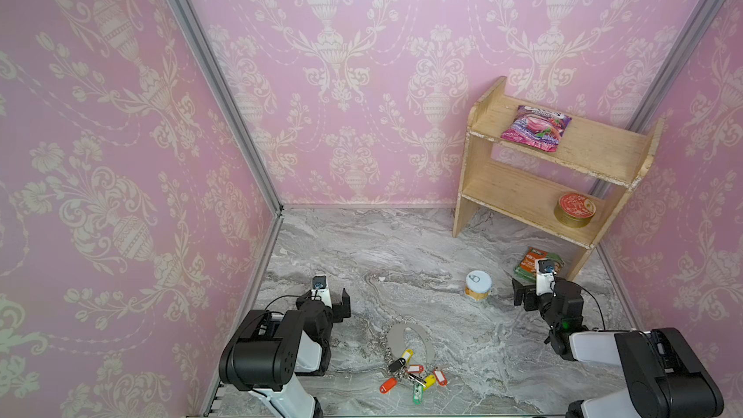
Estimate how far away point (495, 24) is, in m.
0.803
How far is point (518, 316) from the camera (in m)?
0.947
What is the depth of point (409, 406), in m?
0.796
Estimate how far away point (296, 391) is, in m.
0.593
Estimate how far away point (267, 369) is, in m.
0.469
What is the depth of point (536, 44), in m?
0.840
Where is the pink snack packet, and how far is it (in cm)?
(542, 129), 75.8 cm
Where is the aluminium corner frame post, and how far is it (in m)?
(212, 68), 0.857 m
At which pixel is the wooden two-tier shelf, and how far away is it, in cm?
(575, 214), 86.6 cm
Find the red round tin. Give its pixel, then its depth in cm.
(572, 210), 87.6 cm
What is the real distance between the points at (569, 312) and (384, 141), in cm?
73.3
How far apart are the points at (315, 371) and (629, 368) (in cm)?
57.6
